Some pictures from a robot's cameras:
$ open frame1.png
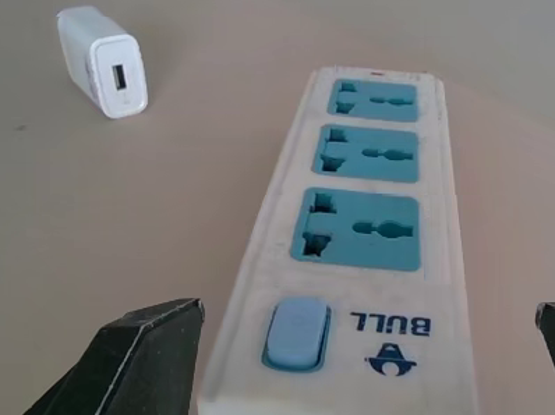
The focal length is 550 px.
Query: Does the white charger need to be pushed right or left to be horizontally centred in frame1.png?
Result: right
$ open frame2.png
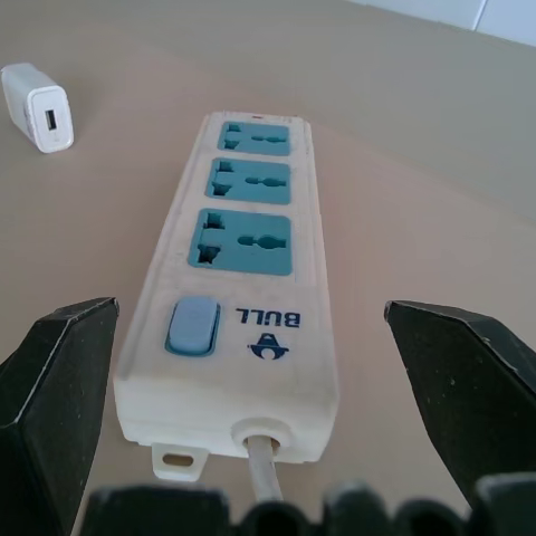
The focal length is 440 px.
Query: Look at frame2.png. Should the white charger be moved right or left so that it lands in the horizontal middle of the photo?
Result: right
